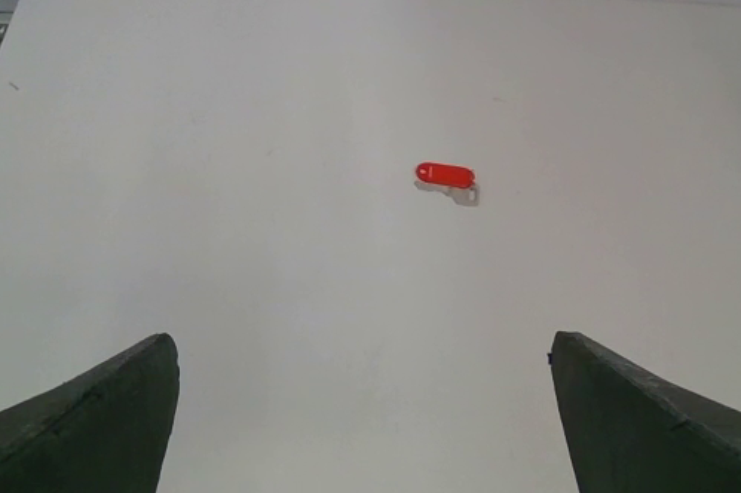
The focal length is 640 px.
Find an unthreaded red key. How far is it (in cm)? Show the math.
Location: (440, 174)
Opposite edges: (416, 170), (474, 179)
Apparent span = √((474 − 416)² + (179 − 170)²) = 59 px
Actual span ≈ 4.8 cm
Depth = focal length × actual span / apparent span = 640 × 4.8 / 59 = 52.1 cm
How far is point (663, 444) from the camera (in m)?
0.093
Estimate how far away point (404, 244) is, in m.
0.485
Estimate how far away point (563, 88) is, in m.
0.609
